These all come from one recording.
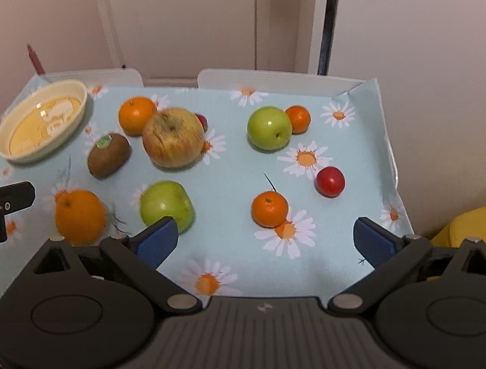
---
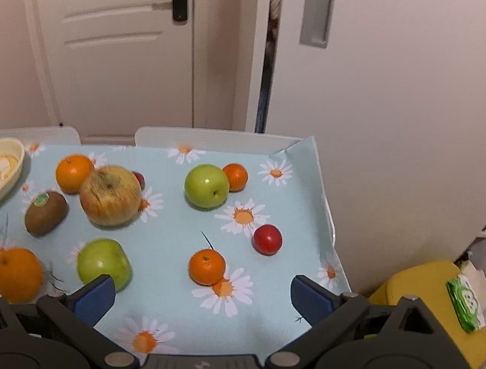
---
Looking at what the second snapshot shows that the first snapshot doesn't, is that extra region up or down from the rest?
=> Up.
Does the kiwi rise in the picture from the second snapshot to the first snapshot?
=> Yes.
